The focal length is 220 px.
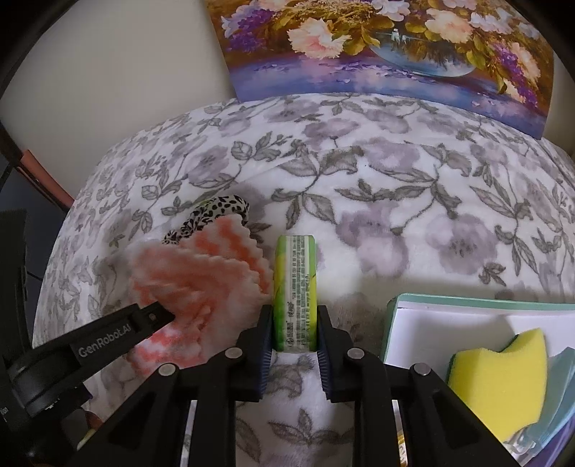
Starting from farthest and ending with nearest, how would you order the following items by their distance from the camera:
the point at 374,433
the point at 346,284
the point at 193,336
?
the point at 346,284 → the point at 193,336 → the point at 374,433

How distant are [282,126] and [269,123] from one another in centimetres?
2.4

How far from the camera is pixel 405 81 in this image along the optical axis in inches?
8.63

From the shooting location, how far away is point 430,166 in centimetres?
17.3

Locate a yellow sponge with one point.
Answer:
(503, 377)

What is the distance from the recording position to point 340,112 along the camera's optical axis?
24.1 centimetres

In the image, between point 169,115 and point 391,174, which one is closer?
point 391,174

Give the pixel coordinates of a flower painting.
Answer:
(388,50)

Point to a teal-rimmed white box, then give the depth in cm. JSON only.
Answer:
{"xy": [449, 305], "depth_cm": 11.2}

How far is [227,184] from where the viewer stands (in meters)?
0.22

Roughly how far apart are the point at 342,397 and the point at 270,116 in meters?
0.32

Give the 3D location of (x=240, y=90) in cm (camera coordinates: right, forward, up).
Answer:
(-8.6, 29.2, 27.5)

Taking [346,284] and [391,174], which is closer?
[346,284]

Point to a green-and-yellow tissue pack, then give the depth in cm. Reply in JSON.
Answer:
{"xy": [295, 287], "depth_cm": 10.9}

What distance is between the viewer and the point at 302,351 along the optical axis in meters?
0.10

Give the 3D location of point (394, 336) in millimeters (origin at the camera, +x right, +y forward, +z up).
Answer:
(68, 126, -55)

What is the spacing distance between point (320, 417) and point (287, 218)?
0.512 feet

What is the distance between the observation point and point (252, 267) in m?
0.12

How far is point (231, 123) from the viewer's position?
0.924 feet

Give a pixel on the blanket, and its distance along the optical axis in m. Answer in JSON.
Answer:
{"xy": [395, 201], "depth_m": 0.170}

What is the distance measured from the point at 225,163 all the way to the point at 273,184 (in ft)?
0.27

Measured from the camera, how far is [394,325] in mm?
129
